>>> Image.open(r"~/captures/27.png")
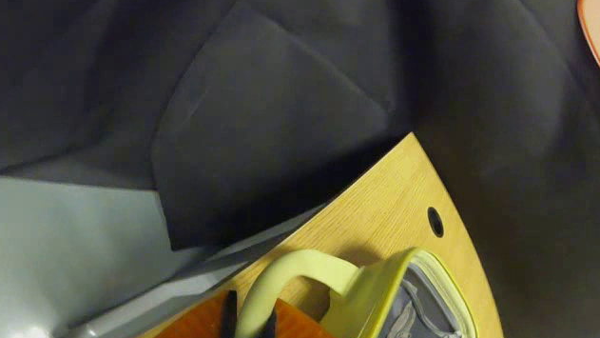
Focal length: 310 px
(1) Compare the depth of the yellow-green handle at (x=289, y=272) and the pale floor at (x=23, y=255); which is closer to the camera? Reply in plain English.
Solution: The yellow-green handle at (x=289, y=272) and the pale floor at (x=23, y=255) differ in depth, and the closer of them is the yellow-green handle.
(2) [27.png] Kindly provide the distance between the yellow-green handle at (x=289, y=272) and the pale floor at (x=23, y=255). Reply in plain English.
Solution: From the yellow-green handle at (x=289, y=272) to the pale floor at (x=23, y=255) it is 30.7 in.
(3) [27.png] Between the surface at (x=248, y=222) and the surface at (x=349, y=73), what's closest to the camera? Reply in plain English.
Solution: In the comparison between the surface at (x=248, y=222) and the surface at (x=349, y=73), the closer to the camera is the surface at (x=349, y=73).
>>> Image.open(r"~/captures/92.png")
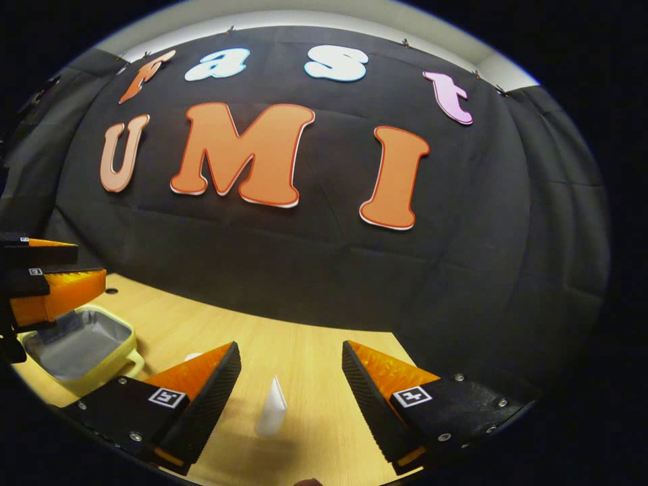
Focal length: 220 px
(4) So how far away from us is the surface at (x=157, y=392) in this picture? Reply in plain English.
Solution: Along the camera's viewing axis, the surface at (x=157, y=392) is 1.9 in out.
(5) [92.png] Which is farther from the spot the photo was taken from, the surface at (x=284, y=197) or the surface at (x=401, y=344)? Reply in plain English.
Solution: Of the pair the surface at (x=284, y=197) and the surface at (x=401, y=344), the one farther out is the surface at (x=401, y=344).
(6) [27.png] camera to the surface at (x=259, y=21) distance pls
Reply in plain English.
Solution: Measured from the camera, the surface at (x=259, y=21) is 19.2 in away.
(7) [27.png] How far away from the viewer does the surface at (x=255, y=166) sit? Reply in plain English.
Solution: From the look of it, the surface at (x=255, y=166) is 27.2 in from the camera.
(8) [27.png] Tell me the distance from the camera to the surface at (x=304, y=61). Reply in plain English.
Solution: The photo places the surface at (x=304, y=61) at a depth of 21.5 in.
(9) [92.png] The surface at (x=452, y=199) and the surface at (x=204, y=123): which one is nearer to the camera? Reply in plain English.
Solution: Measured from the camera, the closer of the surface at (x=452, y=199) and the surface at (x=204, y=123) is the surface at (x=204, y=123).
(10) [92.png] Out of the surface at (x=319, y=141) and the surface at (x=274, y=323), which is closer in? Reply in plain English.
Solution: Looking at the surface at (x=319, y=141) and the surface at (x=274, y=323), what sits nearer the lens is the surface at (x=319, y=141).
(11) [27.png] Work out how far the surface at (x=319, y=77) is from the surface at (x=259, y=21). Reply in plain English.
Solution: Straight-line distance, the surface at (x=319, y=77) to the surface at (x=259, y=21): 6.6 in.
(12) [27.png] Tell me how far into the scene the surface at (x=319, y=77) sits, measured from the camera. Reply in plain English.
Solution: The surface at (x=319, y=77) is at a depth of 22.2 in.
